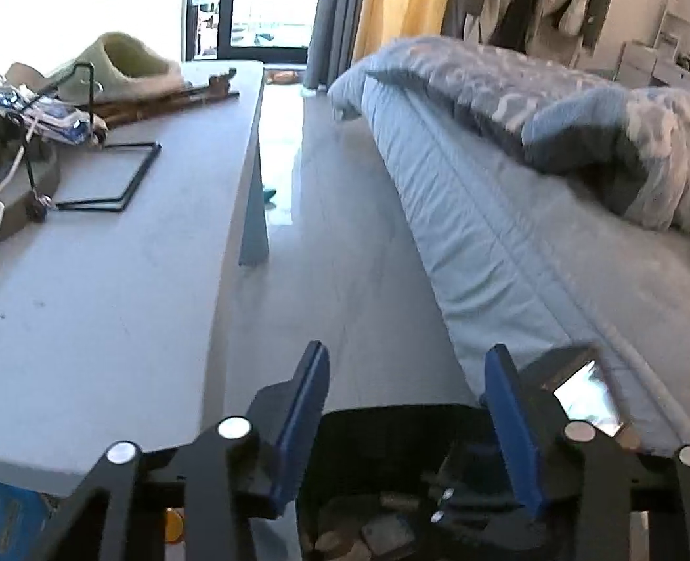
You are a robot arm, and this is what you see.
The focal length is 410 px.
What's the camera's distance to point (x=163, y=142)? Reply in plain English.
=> The estimated depth of point (x=163, y=142) from the camera is 41.3 cm.
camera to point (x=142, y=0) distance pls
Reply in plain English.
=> Measured from the camera, point (x=142, y=0) is 112.4 cm away.
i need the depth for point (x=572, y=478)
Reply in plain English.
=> Measured from the camera, point (x=572, y=478) is 6.2 cm away.
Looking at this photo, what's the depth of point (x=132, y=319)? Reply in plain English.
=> In camera coordinates, point (x=132, y=319) has a depth of 24.0 cm.
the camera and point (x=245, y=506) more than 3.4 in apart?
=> No
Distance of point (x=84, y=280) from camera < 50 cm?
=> Yes
